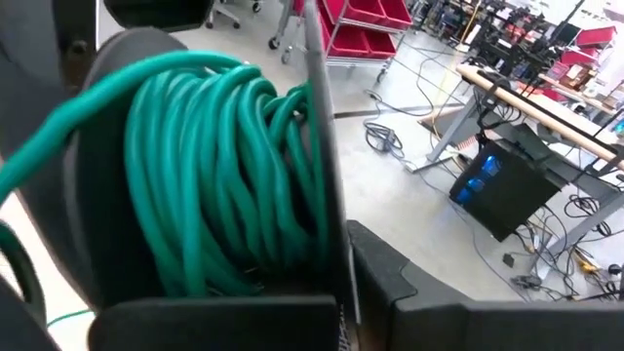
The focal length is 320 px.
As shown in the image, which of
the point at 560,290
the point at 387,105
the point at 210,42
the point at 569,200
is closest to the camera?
the point at 560,290

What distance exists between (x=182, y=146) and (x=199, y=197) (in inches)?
0.51

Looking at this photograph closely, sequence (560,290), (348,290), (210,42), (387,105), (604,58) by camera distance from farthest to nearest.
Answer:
(604,58), (387,105), (210,42), (560,290), (348,290)

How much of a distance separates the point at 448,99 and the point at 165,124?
418.0cm

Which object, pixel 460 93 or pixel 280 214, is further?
pixel 460 93

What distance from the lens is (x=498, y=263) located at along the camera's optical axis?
5.968ft

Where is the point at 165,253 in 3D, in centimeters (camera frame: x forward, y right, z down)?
(7.6, -3.6, 1.8)

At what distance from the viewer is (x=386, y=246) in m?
0.082

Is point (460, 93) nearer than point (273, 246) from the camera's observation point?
No

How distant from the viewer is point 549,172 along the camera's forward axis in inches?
71.39

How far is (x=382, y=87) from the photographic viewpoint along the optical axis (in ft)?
11.624

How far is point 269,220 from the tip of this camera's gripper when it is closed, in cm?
3.8

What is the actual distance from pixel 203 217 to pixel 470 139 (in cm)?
314.4

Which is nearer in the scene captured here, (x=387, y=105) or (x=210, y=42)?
(x=210, y=42)

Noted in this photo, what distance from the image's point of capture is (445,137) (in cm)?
246.1

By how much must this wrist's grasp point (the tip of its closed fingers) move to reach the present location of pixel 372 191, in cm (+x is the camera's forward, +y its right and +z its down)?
(182.9, 35.5, 6.8)

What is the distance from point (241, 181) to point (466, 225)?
2.195m

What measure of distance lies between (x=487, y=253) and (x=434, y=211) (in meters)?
0.387

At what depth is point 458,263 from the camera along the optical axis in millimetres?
1694

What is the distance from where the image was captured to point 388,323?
0.061m

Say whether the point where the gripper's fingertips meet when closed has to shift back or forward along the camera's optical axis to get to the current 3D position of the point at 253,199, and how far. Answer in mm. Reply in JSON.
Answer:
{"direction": "back", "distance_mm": 29}

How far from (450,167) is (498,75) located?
35.06 inches

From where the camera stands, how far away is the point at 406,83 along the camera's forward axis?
4007 mm

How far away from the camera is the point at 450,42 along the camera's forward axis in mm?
5519

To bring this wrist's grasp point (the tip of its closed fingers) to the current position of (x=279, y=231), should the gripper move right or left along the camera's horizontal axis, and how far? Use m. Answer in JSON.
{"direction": "left", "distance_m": 0.019}

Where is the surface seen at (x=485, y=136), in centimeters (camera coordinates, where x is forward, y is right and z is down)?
(210.7, 115.5, -27.2)

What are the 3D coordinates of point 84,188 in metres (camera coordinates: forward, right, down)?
(0.069, -0.051, 0.002)
